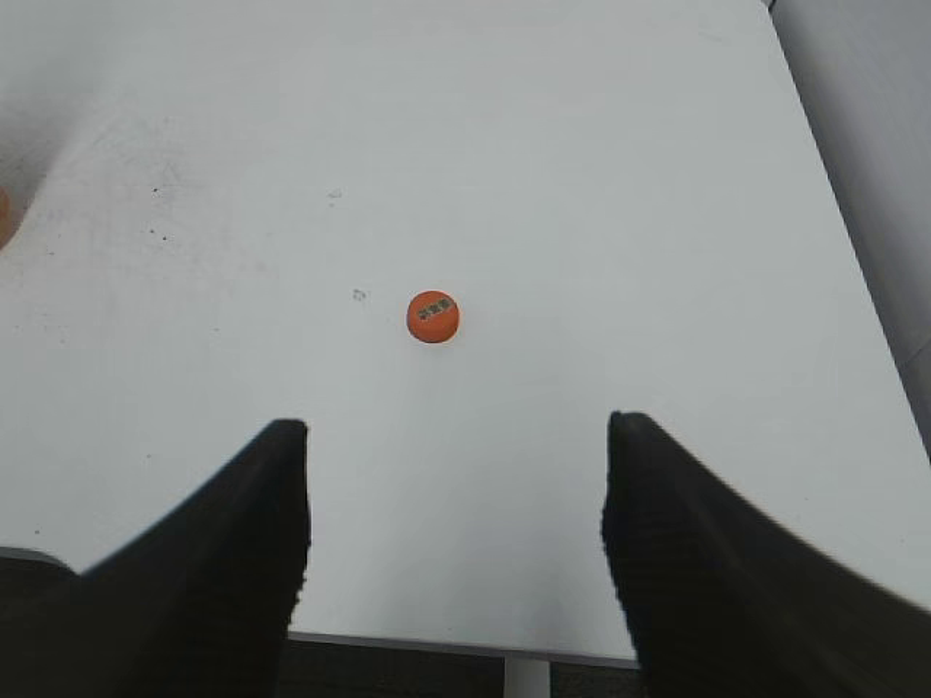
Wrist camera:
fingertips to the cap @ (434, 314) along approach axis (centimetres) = 26.2
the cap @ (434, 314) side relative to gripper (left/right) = left
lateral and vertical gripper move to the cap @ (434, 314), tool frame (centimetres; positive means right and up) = -1.1, -8.6
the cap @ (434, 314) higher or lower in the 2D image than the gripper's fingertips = higher
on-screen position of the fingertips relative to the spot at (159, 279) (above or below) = below
